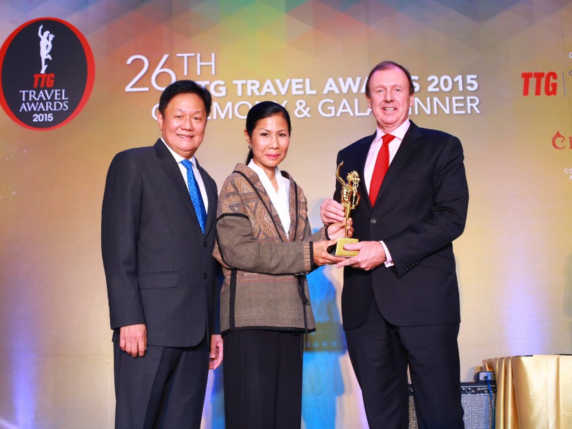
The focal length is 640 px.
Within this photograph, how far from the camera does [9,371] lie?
4.13 meters

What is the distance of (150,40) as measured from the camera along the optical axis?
4.42 metres

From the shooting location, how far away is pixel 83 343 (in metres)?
4.17

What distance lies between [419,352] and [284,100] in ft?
7.95

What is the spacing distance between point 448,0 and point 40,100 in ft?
9.55

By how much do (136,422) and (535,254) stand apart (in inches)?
118

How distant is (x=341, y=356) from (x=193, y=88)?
7.36ft

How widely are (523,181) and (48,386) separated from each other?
343 centimetres

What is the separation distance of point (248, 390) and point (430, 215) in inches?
37.5

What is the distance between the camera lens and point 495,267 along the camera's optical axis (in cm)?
426

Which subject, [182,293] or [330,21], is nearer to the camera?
[182,293]

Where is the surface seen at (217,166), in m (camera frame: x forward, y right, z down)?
(4.32, -0.47, -0.32)

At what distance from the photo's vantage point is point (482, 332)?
13.8 ft

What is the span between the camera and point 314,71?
4.39 metres

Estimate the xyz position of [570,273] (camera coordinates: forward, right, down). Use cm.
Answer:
(423, 188, 39)

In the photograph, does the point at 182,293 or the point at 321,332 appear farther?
the point at 321,332

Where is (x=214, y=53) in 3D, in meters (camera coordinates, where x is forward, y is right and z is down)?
(4.40, -0.49, -1.11)

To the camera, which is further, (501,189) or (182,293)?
(501,189)

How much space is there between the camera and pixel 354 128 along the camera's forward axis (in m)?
4.35

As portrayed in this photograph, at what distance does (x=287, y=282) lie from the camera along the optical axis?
233 cm

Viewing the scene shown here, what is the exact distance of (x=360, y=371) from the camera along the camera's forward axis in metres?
2.45
